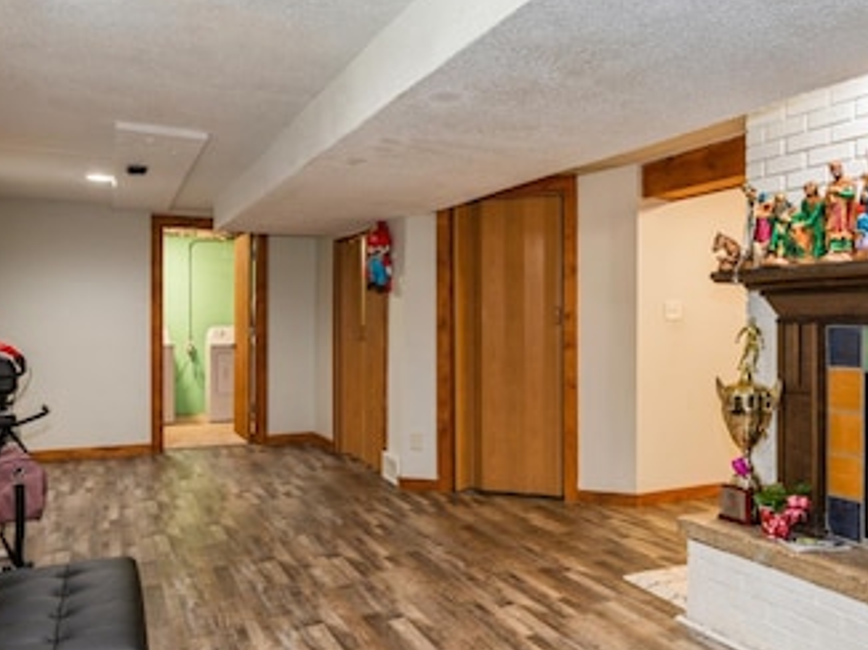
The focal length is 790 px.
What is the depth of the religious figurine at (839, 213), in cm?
282.2
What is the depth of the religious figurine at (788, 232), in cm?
303.5
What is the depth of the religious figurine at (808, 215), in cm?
292.6
